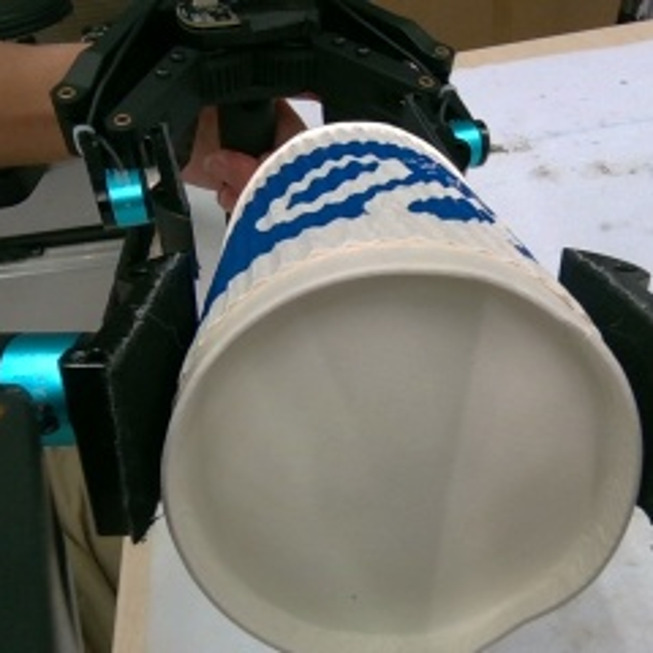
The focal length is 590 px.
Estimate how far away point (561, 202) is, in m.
0.359
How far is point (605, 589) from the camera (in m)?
0.199
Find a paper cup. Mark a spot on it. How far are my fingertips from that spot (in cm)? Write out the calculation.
Where the fingertips would meet: at (376, 360), depth ≈ 11.2 cm
Paper cup: at (404, 444), depth ≈ 7.5 cm
Forward = object depth - fingertip depth = 7.5 - 11.2 = -3.7 cm
Right of the fingertips ≈ 0.1 cm
Down from the fingertips ≈ 0.9 cm
Total distance = √(forward² + right² + down²) = √((-3.7)² + 0.1² + 0.9²) = 3.8 cm
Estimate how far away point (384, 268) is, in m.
0.066
